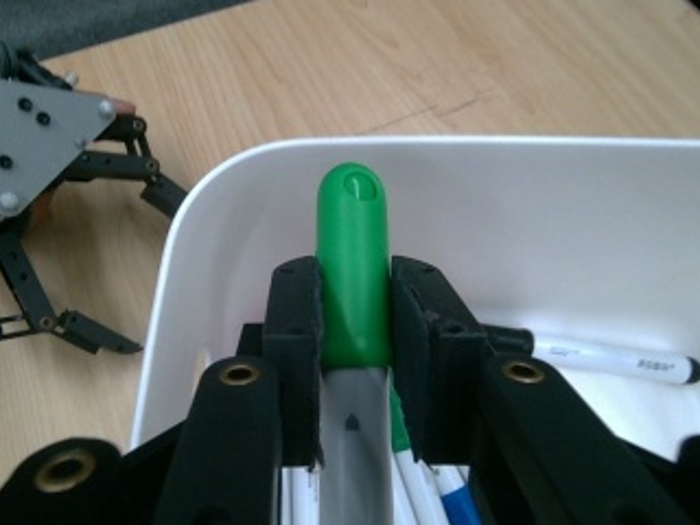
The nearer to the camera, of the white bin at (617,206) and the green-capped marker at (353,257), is the green-capped marker.
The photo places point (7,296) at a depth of 10.0 inches.
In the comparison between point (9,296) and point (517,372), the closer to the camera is point (517,372).
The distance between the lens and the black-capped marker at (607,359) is 10.3 inches.
